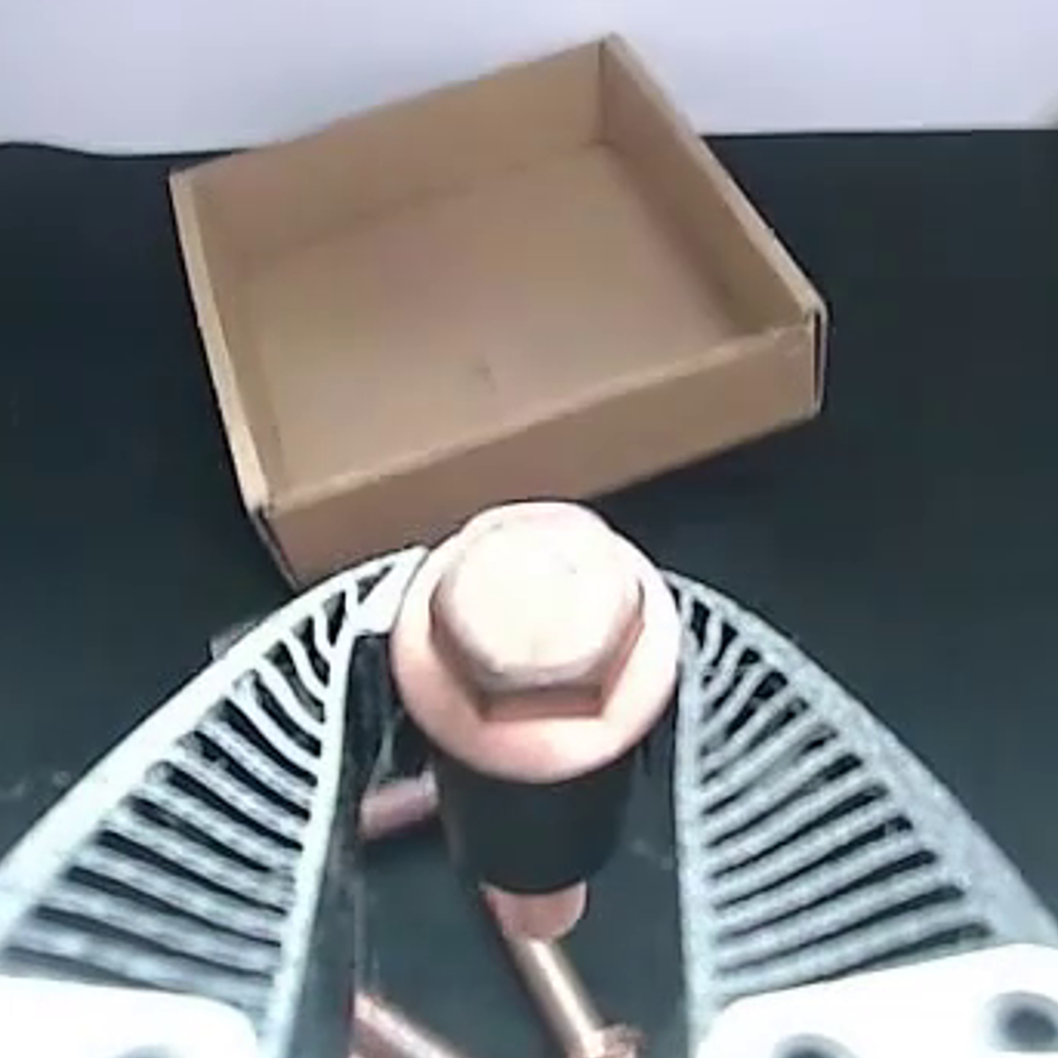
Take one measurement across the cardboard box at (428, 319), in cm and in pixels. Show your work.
Physical size ≈ 15.6 cm
Endpoints: (215, 386), (757, 217)
Apparent size = √((757 − 215)² + (386 − 217)²) = 568 px
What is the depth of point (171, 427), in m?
0.438
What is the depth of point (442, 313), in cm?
44.3
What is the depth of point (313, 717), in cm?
10.5
